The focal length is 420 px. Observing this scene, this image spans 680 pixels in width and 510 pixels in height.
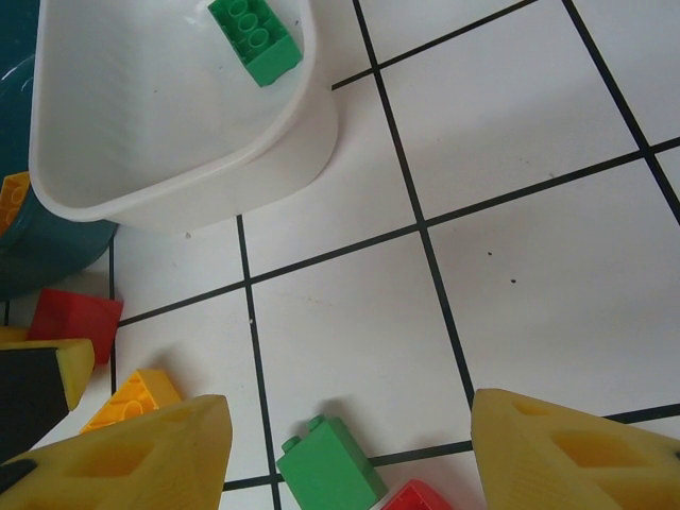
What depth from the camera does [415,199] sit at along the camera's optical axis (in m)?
0.210

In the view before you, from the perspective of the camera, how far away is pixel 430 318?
0.192 meters

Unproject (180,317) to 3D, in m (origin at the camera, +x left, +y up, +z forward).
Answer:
(0.093, -0.033, 0.243)

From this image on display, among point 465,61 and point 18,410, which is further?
point 465,61

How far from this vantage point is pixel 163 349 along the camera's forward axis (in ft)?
0.794

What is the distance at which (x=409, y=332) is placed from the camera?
7.65 inches

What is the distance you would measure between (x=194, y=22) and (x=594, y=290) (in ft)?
0.997

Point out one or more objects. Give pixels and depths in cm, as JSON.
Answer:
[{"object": "loose green brick", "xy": [330, 468], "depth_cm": 17.7}, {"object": "sorted green brick", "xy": [256, 36], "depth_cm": 24.6}]

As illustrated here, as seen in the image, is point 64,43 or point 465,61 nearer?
point 465,61

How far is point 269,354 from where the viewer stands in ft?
0.712

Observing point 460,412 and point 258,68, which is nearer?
point 460,412

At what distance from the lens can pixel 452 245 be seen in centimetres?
19.7

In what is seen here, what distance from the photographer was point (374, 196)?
8.59 inches

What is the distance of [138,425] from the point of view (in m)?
0.074

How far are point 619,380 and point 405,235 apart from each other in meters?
0.107

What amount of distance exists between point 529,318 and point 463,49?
144 millimetres

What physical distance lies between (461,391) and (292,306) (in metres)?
0.092

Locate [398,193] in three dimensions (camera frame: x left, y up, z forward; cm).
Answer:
(-3.0, 3.3, 21.4)
